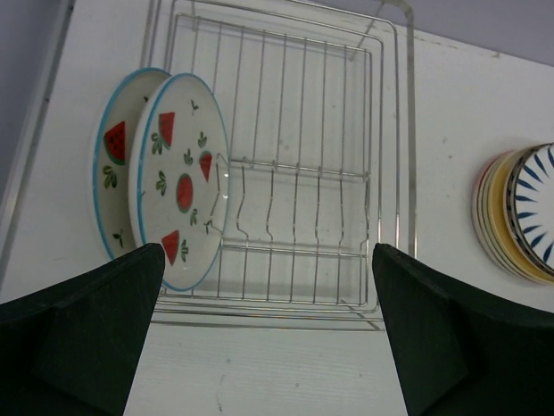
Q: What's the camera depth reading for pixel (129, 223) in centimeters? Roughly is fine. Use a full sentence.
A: The range from the camera to pixel (129, 223) is 28 centimeters.
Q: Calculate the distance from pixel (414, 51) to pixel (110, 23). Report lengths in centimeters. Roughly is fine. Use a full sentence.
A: Pixel (110, 23) lies at a distance from pixel (414, 51) of about 45 centimeters.
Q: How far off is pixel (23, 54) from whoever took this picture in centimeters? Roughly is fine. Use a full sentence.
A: The depth of pixel (23, 54) is 42 centimeters.
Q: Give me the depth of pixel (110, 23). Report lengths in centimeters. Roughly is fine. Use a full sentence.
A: Measured from the camera, pixel (110, 23) is 46 centimeters away.
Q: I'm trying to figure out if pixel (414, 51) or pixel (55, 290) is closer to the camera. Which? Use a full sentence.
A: When pixel (414, 51) and pixel (55, 290) are compared by distance to the camera, the closer is pixel (55, 290).
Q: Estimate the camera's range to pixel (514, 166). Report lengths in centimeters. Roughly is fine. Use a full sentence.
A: From the viewpoint of this photo, pixel (514, 166) is 48 centimeters away.
